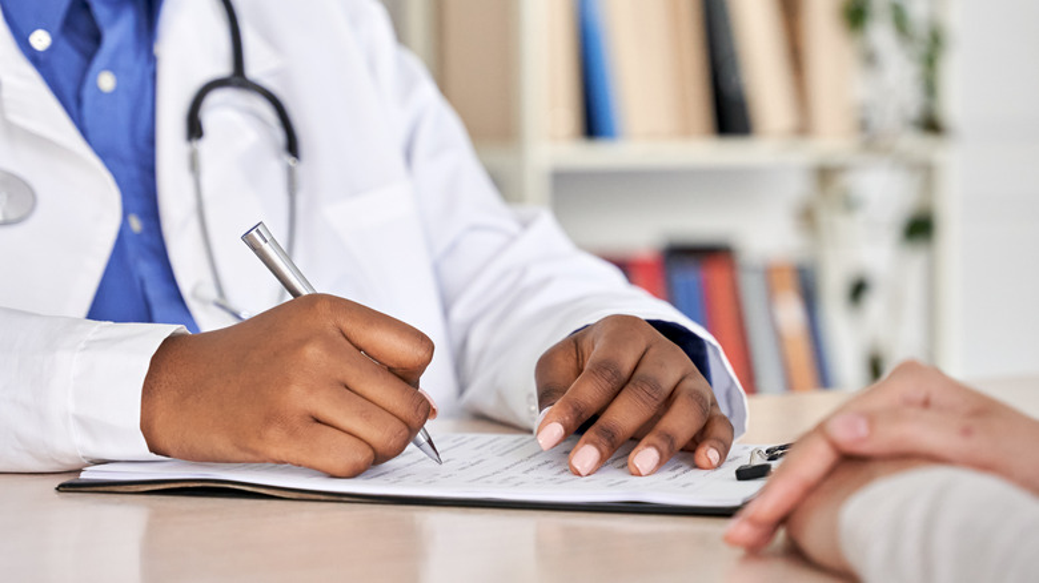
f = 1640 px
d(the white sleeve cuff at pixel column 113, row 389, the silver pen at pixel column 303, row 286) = 96 mm.
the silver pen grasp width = 9 mm.
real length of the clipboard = 303 mm.
